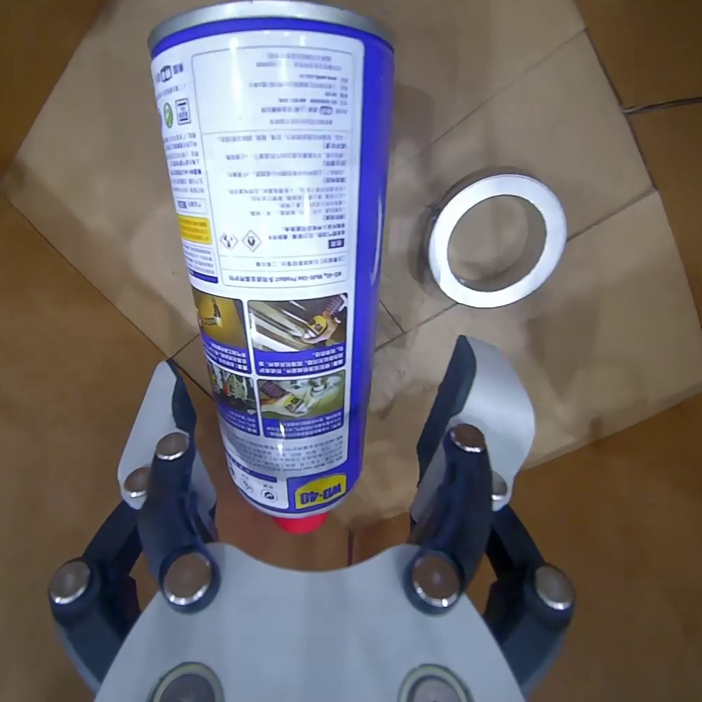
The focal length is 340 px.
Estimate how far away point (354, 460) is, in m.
0.12
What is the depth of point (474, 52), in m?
0.11
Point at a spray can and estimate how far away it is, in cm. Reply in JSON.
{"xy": [281, 247], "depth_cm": 7.5}
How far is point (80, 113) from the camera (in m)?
0.13
